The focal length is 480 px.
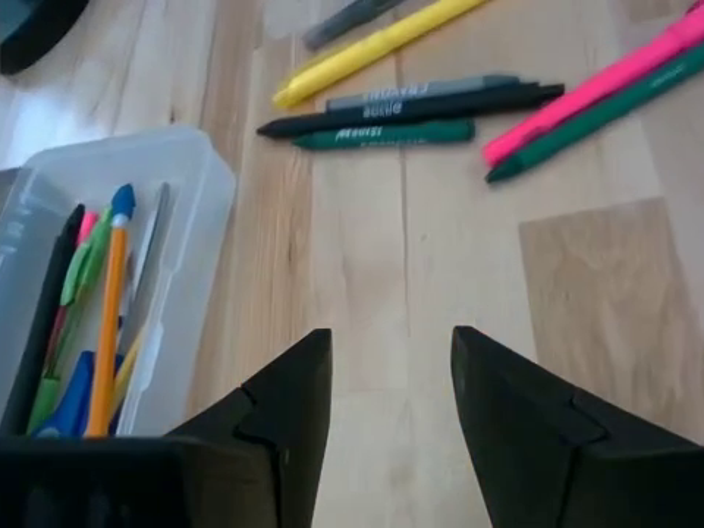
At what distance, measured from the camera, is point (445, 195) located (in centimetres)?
19.1

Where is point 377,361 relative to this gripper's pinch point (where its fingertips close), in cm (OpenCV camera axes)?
(0.0, 1.6, 6.8)

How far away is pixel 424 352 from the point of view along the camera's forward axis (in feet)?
0.561

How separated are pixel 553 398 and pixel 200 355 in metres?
0.177

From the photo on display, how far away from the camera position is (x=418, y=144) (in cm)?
20.6

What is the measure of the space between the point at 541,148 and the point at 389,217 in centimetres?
6.4

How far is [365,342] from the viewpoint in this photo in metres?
0.182

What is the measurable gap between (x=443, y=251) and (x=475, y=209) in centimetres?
2.1

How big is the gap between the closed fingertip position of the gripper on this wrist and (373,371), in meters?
0.070

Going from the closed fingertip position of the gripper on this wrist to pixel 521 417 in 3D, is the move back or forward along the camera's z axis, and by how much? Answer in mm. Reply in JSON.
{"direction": "back", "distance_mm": 38}

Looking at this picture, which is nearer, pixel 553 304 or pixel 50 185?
pixel 553 304

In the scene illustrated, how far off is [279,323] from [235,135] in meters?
0.117

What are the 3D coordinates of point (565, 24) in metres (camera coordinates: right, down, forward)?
(0.088, -0.099, 0.196)

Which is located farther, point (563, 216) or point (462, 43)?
point (462, 43)

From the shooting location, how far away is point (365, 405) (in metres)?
0.173

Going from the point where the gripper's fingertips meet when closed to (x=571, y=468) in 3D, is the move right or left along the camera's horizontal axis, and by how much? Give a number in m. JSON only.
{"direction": "right", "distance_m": 0.018}

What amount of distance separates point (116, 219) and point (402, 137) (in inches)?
6.34

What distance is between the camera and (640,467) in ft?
0.154

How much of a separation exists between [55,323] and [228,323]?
0.346 feet

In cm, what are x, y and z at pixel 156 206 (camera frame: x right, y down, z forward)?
(-10.5, -3.1, 25.5)

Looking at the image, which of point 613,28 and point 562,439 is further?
point 613,28

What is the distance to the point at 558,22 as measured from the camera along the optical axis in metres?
0.198

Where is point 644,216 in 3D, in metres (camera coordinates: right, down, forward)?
(0.097, -0.016, 0.156)

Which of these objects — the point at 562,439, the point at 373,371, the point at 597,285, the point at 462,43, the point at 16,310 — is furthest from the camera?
the point at 16,310

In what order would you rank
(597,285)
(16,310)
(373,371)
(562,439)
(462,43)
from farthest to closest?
(16,310), (462,43), (373,371), (597,285), (562,439)

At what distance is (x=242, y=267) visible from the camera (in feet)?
0.733

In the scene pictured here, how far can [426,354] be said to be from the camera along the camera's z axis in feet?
0.559
